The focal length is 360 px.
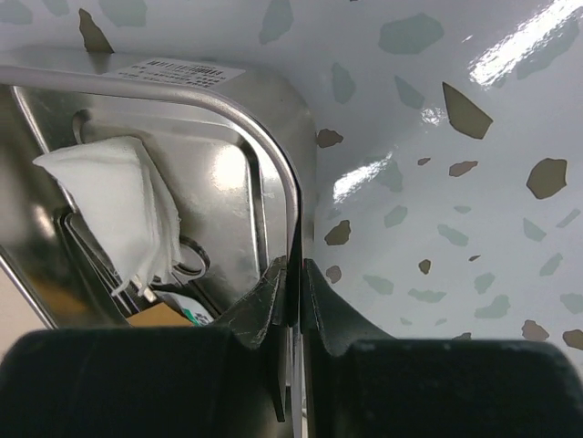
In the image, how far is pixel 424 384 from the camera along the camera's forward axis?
0.031 metres

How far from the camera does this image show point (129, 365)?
3.2 cm

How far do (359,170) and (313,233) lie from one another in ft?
0.131

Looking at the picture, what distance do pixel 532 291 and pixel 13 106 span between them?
26.1 centimetres

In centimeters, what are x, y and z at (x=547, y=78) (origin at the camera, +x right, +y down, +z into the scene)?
(8.5, -5.0, 12.1)

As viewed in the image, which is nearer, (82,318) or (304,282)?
(304,282)

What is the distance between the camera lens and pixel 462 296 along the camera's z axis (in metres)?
0.192

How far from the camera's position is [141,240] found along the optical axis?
0.167m

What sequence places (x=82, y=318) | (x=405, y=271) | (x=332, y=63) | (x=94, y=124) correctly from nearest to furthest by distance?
(x=332, y=63), (x=94, y=124), (x=405, y=271), (x=82, y=318)

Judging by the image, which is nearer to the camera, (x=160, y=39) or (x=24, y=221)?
(x=160, y=39)

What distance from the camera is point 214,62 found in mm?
136

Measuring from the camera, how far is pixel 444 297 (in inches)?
7.69

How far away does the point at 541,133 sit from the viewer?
0.133 metres

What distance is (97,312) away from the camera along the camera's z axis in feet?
0.724

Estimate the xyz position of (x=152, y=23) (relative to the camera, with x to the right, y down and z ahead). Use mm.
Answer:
(-55, -75, 133)

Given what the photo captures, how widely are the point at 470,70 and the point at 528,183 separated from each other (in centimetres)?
5.5

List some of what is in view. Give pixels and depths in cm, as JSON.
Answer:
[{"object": "scissors handle", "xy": [187, 260], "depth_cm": 20.1}, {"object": "packet", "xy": [159, 315], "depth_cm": 21.7}, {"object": "tray", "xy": [228, 182], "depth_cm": 17.0}]

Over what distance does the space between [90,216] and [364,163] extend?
0.126 metres
